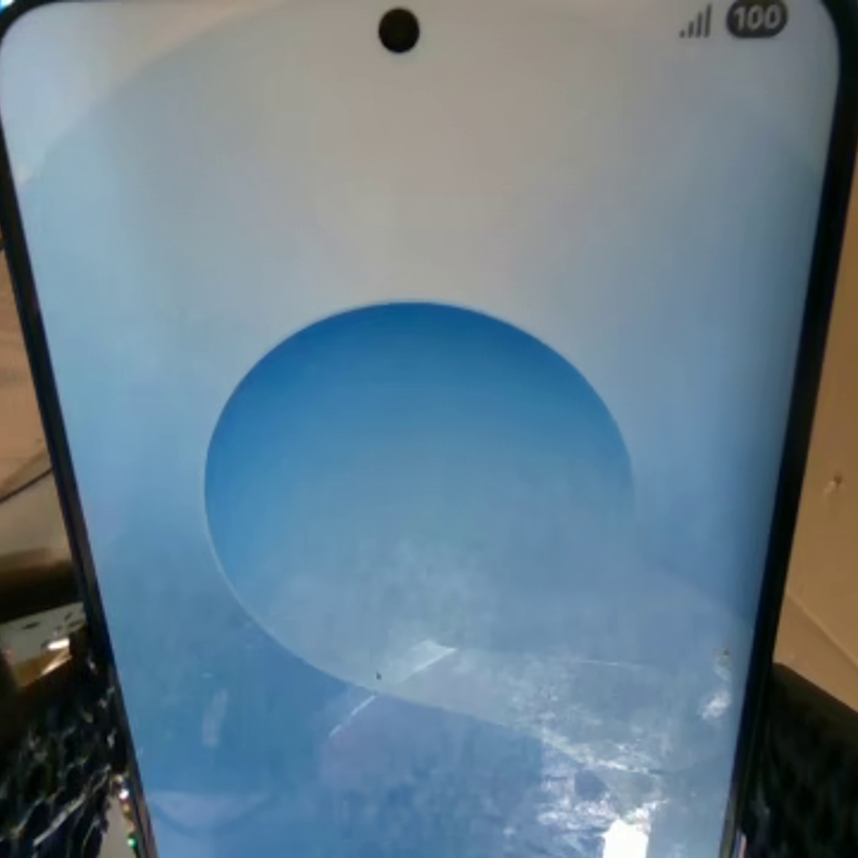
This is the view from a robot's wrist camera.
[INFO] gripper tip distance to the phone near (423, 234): 5.7 cm
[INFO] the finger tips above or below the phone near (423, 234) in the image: below
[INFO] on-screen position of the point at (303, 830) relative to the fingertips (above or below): below
